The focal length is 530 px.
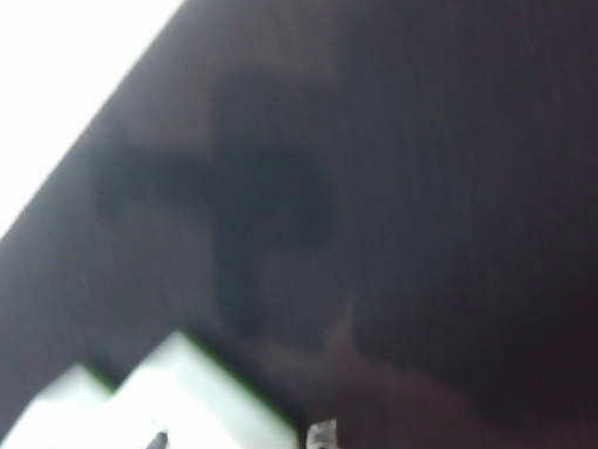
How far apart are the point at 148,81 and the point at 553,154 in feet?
0.293

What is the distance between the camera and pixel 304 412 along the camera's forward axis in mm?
137

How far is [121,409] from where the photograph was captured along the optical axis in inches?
5.18

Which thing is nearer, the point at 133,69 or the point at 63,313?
the point at 133,69

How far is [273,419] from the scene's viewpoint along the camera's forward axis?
134 millimetres

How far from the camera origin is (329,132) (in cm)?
11.6

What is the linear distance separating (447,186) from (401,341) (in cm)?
3.8

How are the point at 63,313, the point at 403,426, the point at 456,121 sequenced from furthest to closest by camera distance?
the point at 63,313
the point at 403,426
the point at 456,121

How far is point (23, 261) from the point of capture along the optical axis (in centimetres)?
15.2

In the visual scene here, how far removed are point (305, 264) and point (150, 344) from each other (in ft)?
0.175

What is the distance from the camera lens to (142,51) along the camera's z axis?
0.126 meters

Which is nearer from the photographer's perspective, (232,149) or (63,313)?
(232,149)

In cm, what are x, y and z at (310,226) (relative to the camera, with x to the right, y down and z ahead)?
(0.3, 0.1, 12.3)

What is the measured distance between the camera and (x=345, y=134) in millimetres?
115

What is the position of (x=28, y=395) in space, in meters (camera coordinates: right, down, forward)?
(-0.086, 0.055, 0.167)

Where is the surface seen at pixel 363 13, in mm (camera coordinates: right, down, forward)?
(13, -42, 108)

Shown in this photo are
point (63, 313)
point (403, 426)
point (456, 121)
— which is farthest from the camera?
point (63, 313)

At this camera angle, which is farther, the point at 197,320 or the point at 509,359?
the point at 197,320

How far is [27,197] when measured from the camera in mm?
147

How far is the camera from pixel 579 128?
10.1 centimetres

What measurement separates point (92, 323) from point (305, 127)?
0.280 ft

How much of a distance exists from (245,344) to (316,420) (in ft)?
0.089

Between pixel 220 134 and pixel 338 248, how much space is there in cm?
3.8
